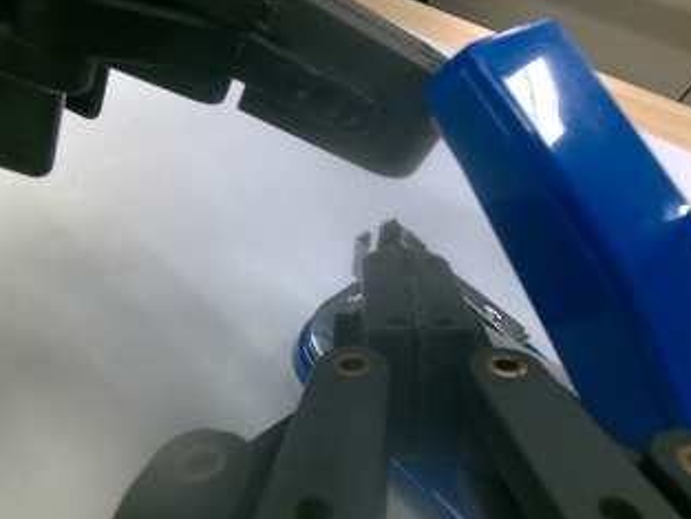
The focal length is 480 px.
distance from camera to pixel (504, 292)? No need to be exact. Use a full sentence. Measured from the camera, pixel (504, 292) is 17 centimetres away.
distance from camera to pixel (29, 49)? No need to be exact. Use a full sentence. Measured from the camera, pixel (29, 49) is 6 centimetres away.
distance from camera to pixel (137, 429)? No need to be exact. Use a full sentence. Measured from the camera, pixel (137, 429) is 13 centimetres away.
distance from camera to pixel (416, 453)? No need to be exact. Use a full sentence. Measured from the camera, pixel (416, 453) is 8 centimetres away.
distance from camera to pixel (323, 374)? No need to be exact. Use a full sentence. Measured from the camera, pixel (323, 374) is 7 centimetres away.
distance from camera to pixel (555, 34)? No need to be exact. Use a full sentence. Measured from the camera, pixel (555, 34) is 8 centimetres away.
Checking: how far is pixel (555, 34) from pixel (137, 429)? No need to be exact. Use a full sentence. The real-world distance between pixel (555, 34) and pixel (137, 429) is approximately 14 centimetres.
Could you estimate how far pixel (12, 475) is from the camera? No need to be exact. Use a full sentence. From the viewpoint of this photo, pixel (12, 475) is 12 centimetres away.
